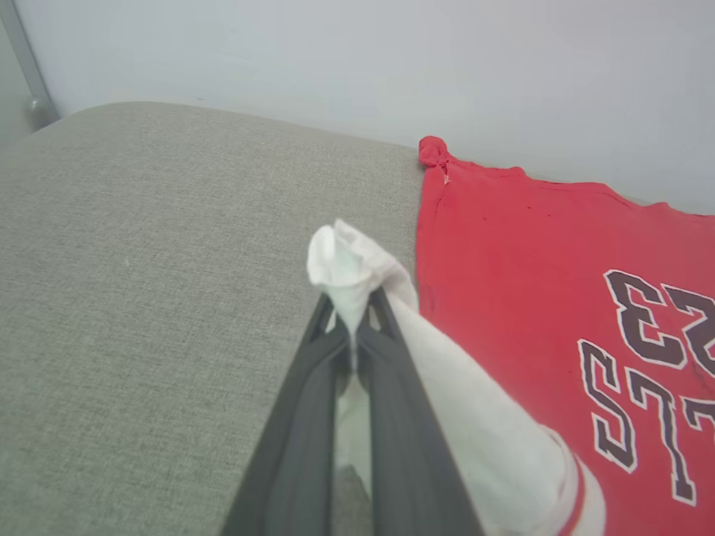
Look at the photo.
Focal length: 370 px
Can you tell how far the garment at (550, 254) is from the camera?
1: 19.4 centimeters 2: 28.4 centimeters
2
So how far away from us is the pale wall at (418, 66) in this picture?
1: 50.7 centimeters 2: 11.2 centimeters 3: 5.3 centimeters 4: 23.9 centimeters
1
What's the range from the camera to pixel (447, 127)?
1: 55.9 centimeters 2: 31.2 centimeters
1
How far away does pixel (674, 331) sit from the point where this was shot?
1: 24.3 centimeters 2: 199.5 centimeters 3: 49.0 centimeters 4: 98.9 centimeters
1
Range to pixel (127, 181)?
1: 28.8 centimeters 2: 20.2 centimeters 3: 9.9 centimeters 4: 14.1 centimeters
1
how far away is pixel (89, 153) from the camera in this shot
1: 60.1 centimeters 2: 31.5 centimeters
2
Give the depth of pixel (271, 88) relative to the camera.
1: 119.5 centimeters 2: 12.4 centimeters 3: 56.1 centimeters 4: 26.4 centimeters
3
